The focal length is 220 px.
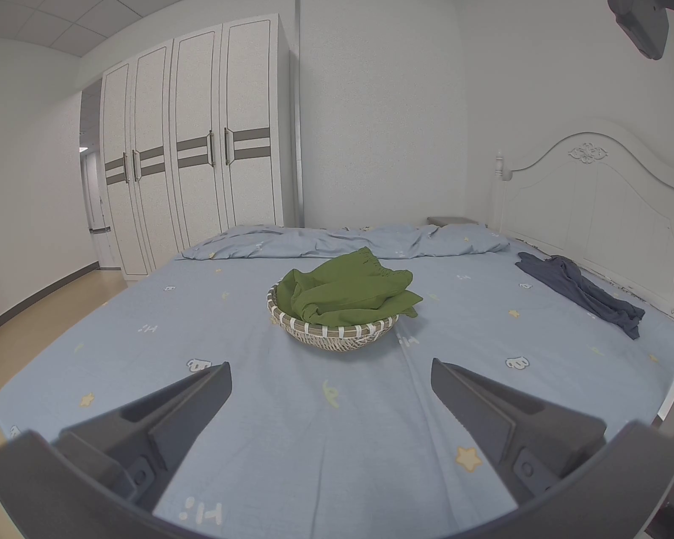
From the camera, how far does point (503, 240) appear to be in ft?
3.166

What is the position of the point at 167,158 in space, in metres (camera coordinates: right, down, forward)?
(-1.188, -0.768, 1.176)

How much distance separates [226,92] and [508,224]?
6.802ft

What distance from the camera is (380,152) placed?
5.591 feet

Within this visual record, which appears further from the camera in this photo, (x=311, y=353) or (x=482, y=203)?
(x=482, y=203)

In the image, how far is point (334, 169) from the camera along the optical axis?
1752 millimetres

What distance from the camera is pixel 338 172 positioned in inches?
69.33

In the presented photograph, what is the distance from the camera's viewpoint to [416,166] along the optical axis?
5.748 ft

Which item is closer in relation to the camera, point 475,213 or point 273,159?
point 273,159

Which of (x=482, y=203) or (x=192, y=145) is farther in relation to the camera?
(x=482, y=203)

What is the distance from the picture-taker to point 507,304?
524 mm

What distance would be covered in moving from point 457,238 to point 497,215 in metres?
0.749

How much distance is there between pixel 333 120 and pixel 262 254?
1.389 meters

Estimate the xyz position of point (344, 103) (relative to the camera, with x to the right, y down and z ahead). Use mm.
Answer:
(66, -1375, 1539)

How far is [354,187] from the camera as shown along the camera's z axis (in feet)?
5.942

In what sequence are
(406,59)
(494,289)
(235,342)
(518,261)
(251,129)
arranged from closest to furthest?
(235,342)
(494,289)
(518,261)
(251,129)
(406,59)

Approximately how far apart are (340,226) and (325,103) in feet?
3.525

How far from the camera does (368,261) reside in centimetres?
52.4

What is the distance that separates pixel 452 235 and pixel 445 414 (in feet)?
3.019

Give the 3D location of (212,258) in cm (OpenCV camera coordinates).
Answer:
(-56.7, -4.4, 91.3)

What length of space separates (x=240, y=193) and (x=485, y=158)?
1892 millimetres

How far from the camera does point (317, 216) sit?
6.236 feet

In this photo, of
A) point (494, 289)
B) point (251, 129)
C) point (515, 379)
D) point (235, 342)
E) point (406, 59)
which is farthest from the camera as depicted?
point (406, 59)
